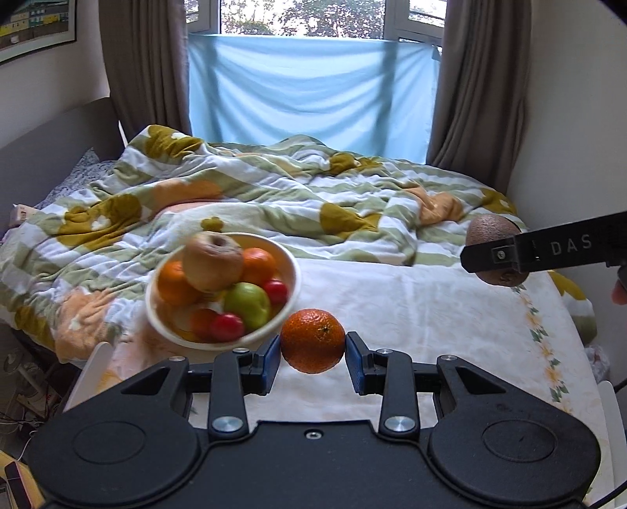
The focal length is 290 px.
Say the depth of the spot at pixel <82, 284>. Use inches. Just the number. 23.4
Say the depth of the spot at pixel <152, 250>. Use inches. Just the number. 27.2
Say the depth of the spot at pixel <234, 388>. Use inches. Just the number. 3.0
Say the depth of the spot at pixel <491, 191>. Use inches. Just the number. 40.8
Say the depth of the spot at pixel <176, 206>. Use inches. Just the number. 31.3
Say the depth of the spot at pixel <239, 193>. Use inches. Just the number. 34.8
